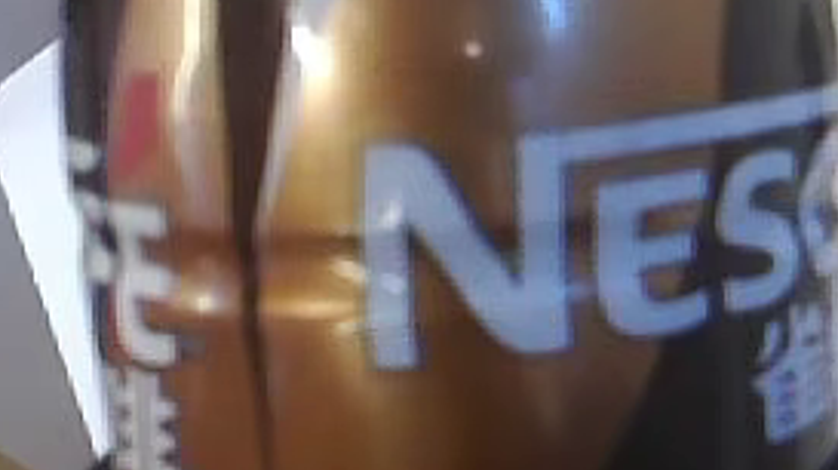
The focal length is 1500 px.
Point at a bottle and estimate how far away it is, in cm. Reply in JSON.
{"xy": [455, 99], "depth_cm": 8.4}
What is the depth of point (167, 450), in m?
0.09
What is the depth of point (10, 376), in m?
1.52
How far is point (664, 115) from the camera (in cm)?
8.7
